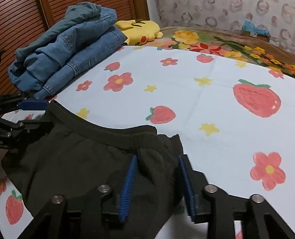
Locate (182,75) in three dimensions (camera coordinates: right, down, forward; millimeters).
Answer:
(55, -69, 244)

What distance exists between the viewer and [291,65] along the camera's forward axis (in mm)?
671

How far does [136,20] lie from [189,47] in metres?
0.476

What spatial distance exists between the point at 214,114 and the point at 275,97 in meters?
0.110

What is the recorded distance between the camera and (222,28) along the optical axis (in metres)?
1.461

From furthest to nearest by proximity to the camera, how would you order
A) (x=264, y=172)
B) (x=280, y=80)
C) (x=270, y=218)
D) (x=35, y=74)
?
(x=35, y=74)
(x=280, y=80)
(x=264, y=172)
(x=270, y=218)

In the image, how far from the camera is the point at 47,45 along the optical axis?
0.801 feet

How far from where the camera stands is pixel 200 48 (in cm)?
90.6

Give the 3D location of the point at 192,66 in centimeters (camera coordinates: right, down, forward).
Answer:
(7.6, -9.2, 26.0)

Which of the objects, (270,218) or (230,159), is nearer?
(270,218)

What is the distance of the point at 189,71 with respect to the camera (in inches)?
9.93

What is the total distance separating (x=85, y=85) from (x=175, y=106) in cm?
17.4

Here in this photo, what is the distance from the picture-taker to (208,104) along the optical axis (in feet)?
0.628

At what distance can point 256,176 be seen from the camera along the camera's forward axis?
0.115 meters

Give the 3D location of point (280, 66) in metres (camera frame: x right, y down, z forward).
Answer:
(0.797, -0.323, 0.681)

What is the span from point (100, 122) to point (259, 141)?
190 mm

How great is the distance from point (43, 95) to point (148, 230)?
0.285 m

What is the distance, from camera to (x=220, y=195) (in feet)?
0.229

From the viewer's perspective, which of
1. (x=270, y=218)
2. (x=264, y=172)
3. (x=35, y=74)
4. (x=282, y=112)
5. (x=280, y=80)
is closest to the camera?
(x=270, y=218)

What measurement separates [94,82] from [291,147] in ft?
1.032

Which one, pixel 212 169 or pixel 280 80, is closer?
pixel 212 169

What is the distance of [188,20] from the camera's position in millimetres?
1651
